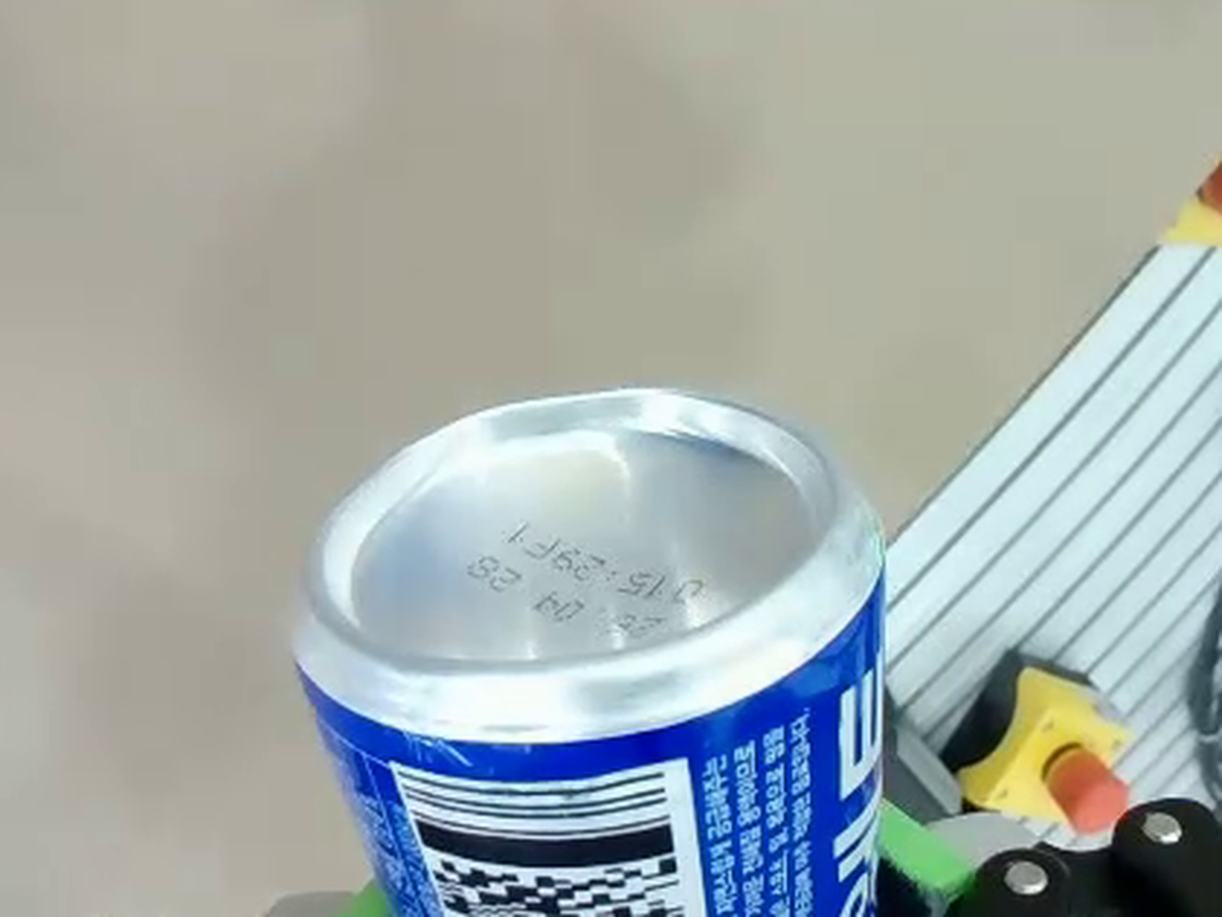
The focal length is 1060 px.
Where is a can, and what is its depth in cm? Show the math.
Position in the image: (590, 619)
Endpoints: (332, 755), (878, 755)
Size in pixels = 878 - 332 = 546 px
Real size ~ 4.9 cm
Distance = focal length * real size / size in pixels = 1060 * 4.9 / 546 = 9.5 cm
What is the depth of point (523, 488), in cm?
10.1
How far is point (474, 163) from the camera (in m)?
0.286
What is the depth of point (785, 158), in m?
0.302
